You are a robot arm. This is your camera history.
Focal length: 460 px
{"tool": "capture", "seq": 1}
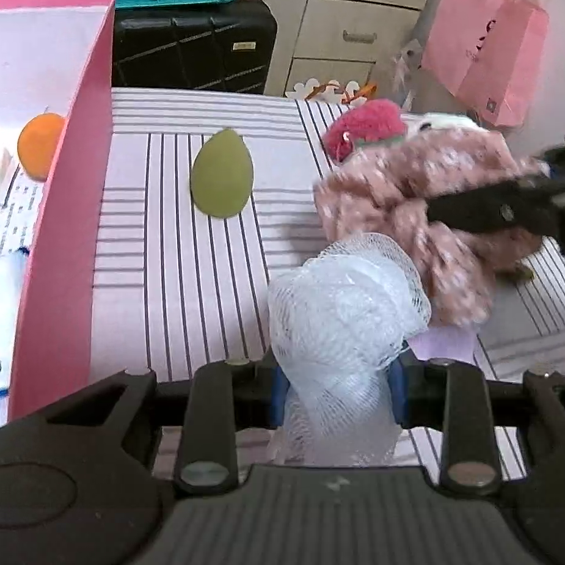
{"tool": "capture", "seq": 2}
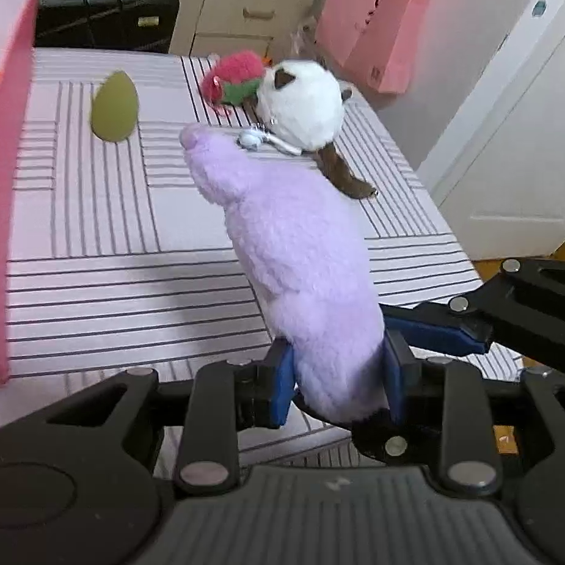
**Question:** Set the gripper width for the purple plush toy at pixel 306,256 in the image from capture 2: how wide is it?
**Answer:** 4.2 cm.

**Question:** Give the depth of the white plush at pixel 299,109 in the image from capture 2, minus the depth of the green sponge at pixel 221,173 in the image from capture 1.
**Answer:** 10.9 cm.

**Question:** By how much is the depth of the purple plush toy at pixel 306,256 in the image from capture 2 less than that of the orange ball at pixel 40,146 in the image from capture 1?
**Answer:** 8.7 cm.

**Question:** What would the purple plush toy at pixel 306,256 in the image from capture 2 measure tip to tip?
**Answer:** 9.7 cm.

